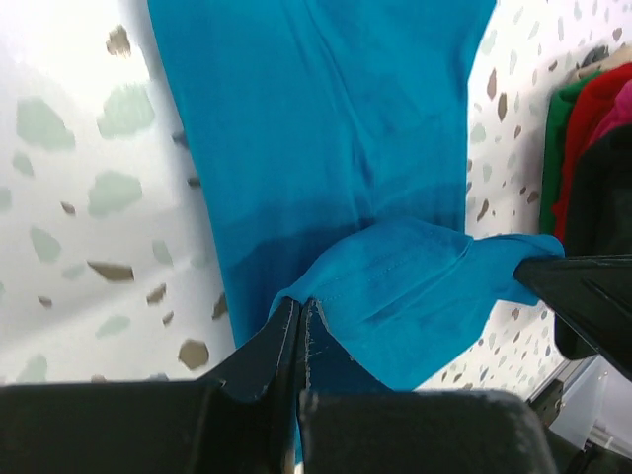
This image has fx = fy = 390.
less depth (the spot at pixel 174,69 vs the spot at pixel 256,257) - the spot at pixel 174,69
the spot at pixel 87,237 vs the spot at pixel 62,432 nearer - the spot at pixel 62,432
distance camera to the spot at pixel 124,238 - 16.1cm
